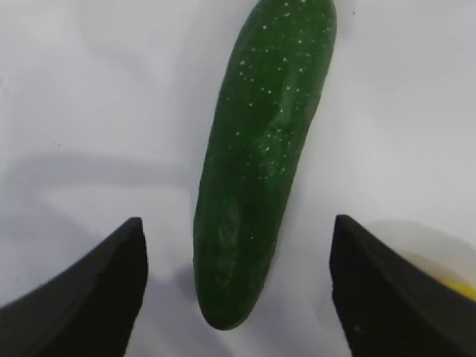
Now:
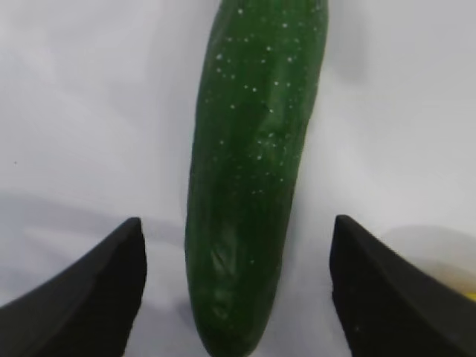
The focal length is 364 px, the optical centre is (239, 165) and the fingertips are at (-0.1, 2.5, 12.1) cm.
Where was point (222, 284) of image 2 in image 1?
[224, 255]
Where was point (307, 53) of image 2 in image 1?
[315, 66]
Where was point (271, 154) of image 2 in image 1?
[277, 147]
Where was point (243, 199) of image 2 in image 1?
[250, 183]
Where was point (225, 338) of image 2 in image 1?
[222, 306]
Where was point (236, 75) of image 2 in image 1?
[255, 79]
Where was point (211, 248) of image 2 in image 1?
[218, 223]
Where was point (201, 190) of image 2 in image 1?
[215, 174]
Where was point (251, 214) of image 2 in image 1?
[256, 196]
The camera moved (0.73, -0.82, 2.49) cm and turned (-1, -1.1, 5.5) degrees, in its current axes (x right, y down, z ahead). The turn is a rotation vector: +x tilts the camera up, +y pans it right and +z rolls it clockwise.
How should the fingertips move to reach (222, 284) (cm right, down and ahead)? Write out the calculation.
Same point in image 1: (224, 255)
Lens distortion: small
With the camera's turn undone = (224, 255) rotated by (1, 1.1, -5.5) degrees = (239, 249)
Disparity in y = 249 - 284 = -35 px
Pixels from centre = 249 - 165 = 84 px
Depth = (focal length * move down - pixels from centre * move ahead) / disparity = (364 * (-0.82) - 84 * 2.49) / (-35) = (-298.48 - 209.16) / (-35) = -507.64 / (-35) = 14.5 cm
Right of the camera = (x - centre x) * depth / focal length = (222 - 239) * 14.5 / 364 = -0.7 cm
Down from the camera = (y - centre y) * depth / focal length = (284 - 165) * 14.5 / 364 = 4.7 cm
Offset = (right, down, depth) - fingertips = (-0.7, 4.7, 14.5) - (-0.1, 2.5, 12.1) = (-0.6, 2.2, 2.4) cm
Would the fingertips close on that exact spot? no
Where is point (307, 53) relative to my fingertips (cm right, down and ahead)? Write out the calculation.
Same point in image 1: (315, 66)
Lens distortion: small
With the camera's turn undone = (315, 66) rotated by (1, 1.1, -5.5) degrees = (312, 52)
Disparity in x = 312 - 307 = 5 px, too small to triangulate
Depth ≈ 13.1 cm
Right of the camera = (x - centre x) * depth / focal length = (307 - 239) * 13.1 / 364 = 2.4 cm
Down from the camera = (y - centre y) * depth / focal length = (53 - 165) * 13.1 / 364 = -4.0 cm
Offset = (right, down, depth) - fingertips = (2.4, -4.0, 13.1) - (-0.1, 2.5, 12.1) = (2.5, -6.5, 1.0) cm
Would the fingertips close on that exact spot? no
